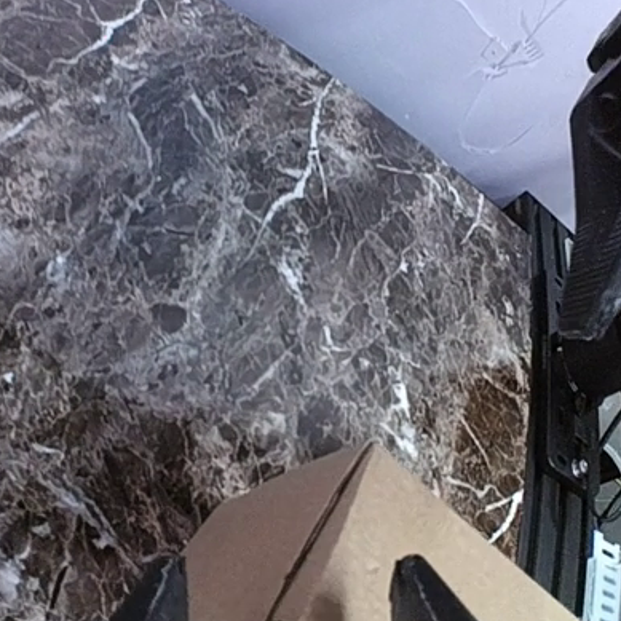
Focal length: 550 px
How far away from the fingertips is the box located at (300, 553)? Round it. -> 2 centimeters
